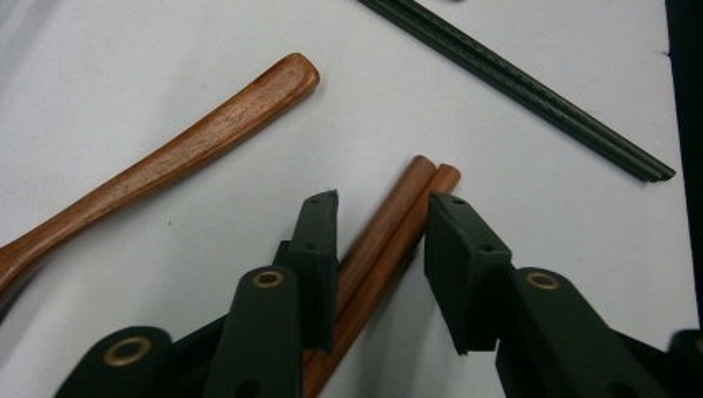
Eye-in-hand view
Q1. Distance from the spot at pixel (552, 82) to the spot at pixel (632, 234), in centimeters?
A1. Approximately 6.1cm.

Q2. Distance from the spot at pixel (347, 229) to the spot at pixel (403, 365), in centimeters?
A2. Approximately 4.3cm.

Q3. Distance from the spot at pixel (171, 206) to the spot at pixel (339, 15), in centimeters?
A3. Approximately 9.7cm.

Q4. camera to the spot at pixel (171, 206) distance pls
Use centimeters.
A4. Approximately 11.7cm.

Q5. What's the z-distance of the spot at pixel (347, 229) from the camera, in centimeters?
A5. About 11.5cm.

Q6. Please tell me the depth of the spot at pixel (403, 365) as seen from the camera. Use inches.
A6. 4.1in or so.

